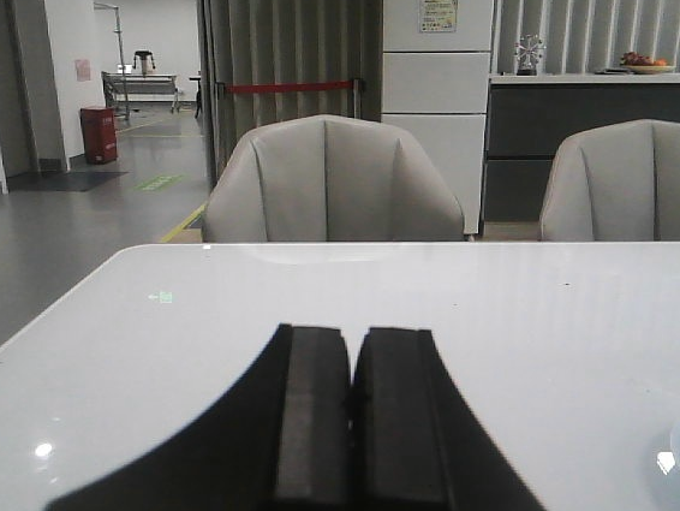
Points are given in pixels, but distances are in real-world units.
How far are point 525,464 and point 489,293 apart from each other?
0.322m

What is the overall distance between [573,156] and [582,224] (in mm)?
129

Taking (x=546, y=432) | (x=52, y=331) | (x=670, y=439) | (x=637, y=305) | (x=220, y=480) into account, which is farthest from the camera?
(x=637, y=305)

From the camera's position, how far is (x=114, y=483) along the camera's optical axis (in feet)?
0.228

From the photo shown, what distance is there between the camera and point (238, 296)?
72.3 centimetres

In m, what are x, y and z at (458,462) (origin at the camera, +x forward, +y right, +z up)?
(0.079, 0.016, -0.027)

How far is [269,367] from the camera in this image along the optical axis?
0.101 metres

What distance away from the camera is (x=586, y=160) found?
1085mm

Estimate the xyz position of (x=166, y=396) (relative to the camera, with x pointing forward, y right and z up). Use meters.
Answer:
(0.511, -0.147, -0.119)

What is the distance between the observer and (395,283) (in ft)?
2.487

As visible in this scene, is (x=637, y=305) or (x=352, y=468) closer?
(x=352, y=468)

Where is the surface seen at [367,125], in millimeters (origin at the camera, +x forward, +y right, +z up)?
(1227, 57, 273)

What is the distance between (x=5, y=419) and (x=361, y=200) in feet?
2.690

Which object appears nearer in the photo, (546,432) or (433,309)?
(546,432)

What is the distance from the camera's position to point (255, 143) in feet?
3.854

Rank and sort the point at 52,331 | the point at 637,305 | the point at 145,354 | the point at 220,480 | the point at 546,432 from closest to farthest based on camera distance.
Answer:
the point at 220,480
the point at 546,432
the point at 145,354
the point at 52,331
the point at 637,305

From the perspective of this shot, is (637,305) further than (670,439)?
Yes

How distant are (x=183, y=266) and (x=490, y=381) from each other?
1.556ft

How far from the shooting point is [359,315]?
0.666m

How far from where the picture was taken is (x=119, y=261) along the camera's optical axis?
84.6 cm

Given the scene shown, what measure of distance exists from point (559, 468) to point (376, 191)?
2.724ft

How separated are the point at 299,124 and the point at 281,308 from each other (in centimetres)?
63.0

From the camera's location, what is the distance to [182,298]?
0.716 metres
